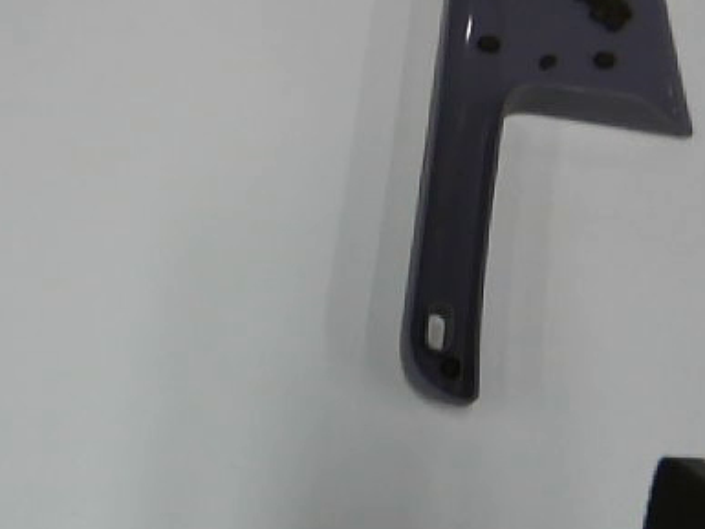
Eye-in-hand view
Tell me the distance between the spot at pixel column 110, row 222 and the spot at pixel column 118, row 291. Measure in millimetres. Just the number.
Answer: 32
Compute the depth of the spot at pixel column 118, row 291 in camera coordinates. Measure in millimetres. Just the number.
Answer: 358
Next, the distance between the spot at pixel column 520, row 75 and the spot at pixel column 451, row 304. Measure in millimetres. Just the number.
Answer: 122
How far would I have to move to get from the spot at pixel column 207, row 13 to the spot at pixel column 92, row 334 in a straight line in millimetres? Just the number.
Answer: 163
Which one's further back, the spot at pixel column 275, row 513 or the spot at pixel column 207, row 13?
Answer: spot at pixel column 207, row 13
How far away does the spot at pixel column 110, row 222 sit from the point where this was shot in millimetres? Just the number.
Answer: 370
